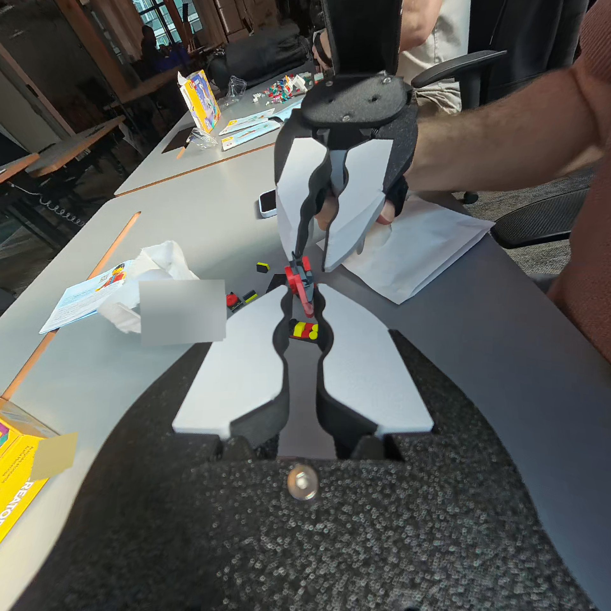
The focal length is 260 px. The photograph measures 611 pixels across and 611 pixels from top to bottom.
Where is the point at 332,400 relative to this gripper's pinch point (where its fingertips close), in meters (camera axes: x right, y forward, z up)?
(0.008, -0.074, -0.035)

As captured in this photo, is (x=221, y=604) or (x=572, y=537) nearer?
(x=221, y=604)

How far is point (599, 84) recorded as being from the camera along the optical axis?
226mm

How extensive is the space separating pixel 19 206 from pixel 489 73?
2.770m

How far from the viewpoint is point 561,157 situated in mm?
264

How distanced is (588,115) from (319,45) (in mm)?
970

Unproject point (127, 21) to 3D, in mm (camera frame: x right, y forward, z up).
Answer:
(-3118, 4489, 4980)

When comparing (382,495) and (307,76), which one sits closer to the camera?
(382,495)

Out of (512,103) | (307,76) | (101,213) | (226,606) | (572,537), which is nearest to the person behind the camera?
(226,606)

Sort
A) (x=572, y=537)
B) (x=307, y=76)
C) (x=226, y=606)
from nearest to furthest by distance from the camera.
(x=226, y=606), (x=572, y=537), (x=307, y=76)

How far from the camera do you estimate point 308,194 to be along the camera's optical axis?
0.159 meters

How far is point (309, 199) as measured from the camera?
0.160 meters

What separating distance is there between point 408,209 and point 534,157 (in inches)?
4.96

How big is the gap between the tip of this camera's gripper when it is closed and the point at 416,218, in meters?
0.226

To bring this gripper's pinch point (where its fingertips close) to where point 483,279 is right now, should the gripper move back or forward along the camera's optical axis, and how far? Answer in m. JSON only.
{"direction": "forward", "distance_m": 0.095}

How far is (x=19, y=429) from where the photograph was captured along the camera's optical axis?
217 millimetres

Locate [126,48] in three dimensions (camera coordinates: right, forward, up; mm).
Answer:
(-3081, 4413, 4429)

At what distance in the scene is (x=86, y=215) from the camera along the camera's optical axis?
2904 millimetres

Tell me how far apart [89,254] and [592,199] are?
736 millimetres

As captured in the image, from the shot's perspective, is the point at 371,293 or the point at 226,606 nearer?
the point at 226,606

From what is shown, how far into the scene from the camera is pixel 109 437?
0.062m

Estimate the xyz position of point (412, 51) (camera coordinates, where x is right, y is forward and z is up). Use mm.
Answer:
(325, 777, 770)

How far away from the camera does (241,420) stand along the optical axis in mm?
65

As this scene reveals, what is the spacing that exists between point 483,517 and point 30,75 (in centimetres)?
672.1

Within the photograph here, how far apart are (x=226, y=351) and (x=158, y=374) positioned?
23.4 cm

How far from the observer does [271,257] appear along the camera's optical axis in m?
0.349

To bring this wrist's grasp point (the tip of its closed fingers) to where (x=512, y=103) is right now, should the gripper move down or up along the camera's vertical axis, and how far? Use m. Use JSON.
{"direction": "up", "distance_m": 0.193}
